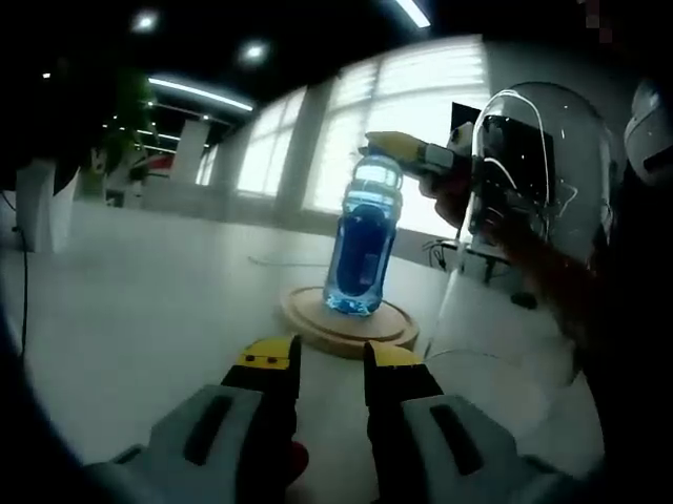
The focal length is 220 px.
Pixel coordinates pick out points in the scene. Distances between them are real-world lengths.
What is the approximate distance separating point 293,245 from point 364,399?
691 mm

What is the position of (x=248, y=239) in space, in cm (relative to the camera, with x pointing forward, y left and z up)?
(69.4, 31.3, 1.6)

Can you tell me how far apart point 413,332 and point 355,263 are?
10.7 centimetres

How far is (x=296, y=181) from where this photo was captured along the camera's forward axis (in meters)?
2.61

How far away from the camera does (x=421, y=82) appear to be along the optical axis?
1.46 m

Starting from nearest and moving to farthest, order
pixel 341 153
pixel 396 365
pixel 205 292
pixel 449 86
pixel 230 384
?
pixel 230 384 → pixel 396 365 → pixel 205 292 → pixel 449 86 → pixel 341 153

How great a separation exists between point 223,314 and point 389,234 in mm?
200

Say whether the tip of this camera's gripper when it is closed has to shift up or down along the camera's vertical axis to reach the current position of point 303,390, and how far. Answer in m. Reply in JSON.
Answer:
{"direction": "down", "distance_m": 0.052}

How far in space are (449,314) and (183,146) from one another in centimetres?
561.3

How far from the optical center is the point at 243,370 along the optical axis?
0.08 metres

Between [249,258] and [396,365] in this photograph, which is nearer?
[396,365]

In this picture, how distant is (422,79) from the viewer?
4.749 feet

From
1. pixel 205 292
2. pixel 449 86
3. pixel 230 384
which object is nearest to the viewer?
pixel 230 384

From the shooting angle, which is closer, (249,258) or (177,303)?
(177,303)

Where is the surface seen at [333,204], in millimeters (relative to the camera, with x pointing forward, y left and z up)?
(2107, 85, 388)

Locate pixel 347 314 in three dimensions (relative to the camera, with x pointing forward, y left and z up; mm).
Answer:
(249, -6, -81)

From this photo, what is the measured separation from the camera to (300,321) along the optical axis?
0.21m

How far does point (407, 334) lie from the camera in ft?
0.74

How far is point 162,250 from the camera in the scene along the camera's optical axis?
333 millimetres

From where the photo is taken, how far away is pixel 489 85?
1034 millimetres

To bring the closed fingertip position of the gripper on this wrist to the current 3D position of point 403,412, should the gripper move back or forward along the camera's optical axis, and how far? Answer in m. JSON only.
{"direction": "back", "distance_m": 0.068}

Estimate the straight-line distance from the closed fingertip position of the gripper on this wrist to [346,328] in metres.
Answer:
0.10

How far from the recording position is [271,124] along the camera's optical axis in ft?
11.06

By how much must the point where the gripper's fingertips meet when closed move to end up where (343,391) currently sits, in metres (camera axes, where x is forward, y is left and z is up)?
(0.013, -0.003, -0.057)

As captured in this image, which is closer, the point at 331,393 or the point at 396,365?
the point at 396,365

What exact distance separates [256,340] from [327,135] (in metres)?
2.48

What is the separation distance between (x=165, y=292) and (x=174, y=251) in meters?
0.20
